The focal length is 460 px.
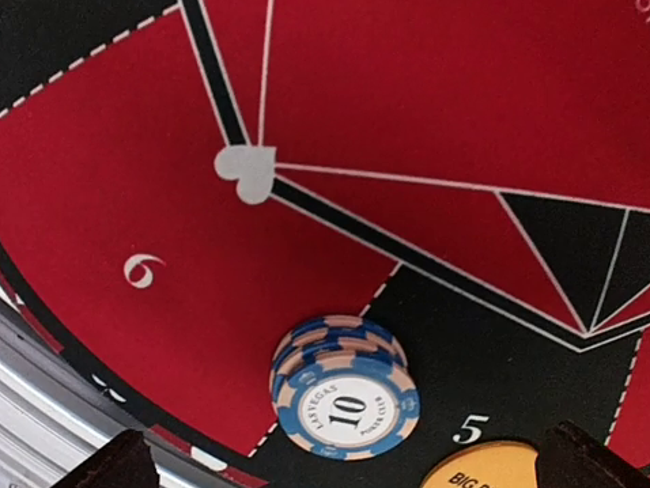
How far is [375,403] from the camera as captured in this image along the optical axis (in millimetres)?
122

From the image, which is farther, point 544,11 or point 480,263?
point 480,263

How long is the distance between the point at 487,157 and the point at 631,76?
48 mm

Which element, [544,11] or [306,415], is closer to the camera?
[544,11]

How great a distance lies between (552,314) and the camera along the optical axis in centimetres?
12.5

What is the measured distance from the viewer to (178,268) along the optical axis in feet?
0.406

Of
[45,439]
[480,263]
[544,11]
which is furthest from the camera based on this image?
[45,439]

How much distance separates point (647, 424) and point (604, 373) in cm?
4.4

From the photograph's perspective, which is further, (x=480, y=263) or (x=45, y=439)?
(x=45, y=439)

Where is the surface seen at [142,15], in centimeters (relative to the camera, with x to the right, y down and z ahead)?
(-4.6, -5.6, 9.9)

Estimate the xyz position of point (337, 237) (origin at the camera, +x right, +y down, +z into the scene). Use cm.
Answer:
(0.3, -0.2, 11.9)

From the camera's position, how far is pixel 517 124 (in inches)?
4.16

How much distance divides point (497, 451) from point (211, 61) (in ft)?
0.492

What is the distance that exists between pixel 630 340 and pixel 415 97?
10.7 cm

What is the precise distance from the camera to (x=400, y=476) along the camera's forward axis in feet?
0.495

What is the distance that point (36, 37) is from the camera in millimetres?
101

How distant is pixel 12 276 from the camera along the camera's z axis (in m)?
0.128

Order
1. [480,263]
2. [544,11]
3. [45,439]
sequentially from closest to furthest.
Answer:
1. [544,11]
2. [480,263]
3. [45,439]

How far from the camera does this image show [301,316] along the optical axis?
0.418ft

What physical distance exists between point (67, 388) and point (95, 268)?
67 millimetres

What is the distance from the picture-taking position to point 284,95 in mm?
106

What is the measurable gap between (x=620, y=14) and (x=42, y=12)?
0.154m

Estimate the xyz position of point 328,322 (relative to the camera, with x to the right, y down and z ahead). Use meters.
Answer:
(0.001, 0.021, 0.124)
